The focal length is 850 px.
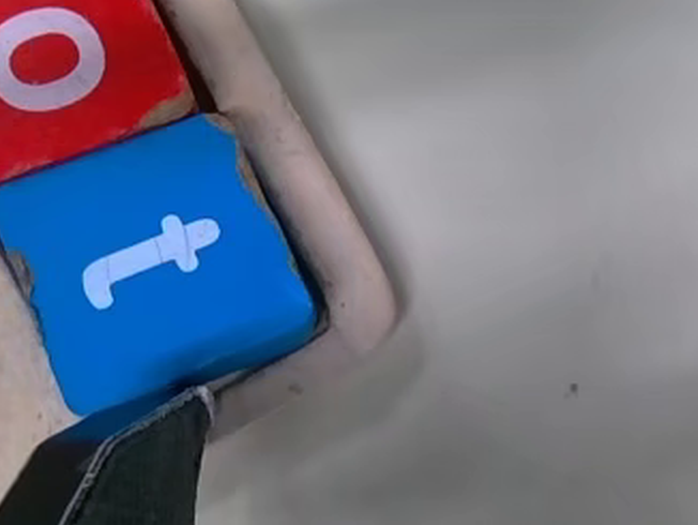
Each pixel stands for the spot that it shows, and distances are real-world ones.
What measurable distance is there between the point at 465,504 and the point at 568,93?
6.7cm

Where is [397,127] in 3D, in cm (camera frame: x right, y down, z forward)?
(0.8, -2.0, 13.3)

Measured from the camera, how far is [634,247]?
130 mm

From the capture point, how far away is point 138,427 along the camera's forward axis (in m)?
0.081

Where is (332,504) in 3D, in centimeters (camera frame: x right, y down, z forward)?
(-0.2, 3.4, 11.7)

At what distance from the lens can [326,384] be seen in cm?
12.0

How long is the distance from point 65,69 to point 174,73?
14mm

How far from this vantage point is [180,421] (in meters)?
0.089

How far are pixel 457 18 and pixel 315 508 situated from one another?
0.080 metres

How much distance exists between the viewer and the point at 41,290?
0.109 m

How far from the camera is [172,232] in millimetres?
111

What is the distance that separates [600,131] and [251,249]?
61 millimetres

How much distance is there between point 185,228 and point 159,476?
0.120 ft

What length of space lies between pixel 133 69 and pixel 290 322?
4.0 cm

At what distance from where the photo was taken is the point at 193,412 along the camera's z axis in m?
0.092

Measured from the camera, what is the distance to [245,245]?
0.110 m

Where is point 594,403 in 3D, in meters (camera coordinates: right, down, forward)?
(0.037, 0.021, 0.123)

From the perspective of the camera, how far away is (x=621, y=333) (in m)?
0.126
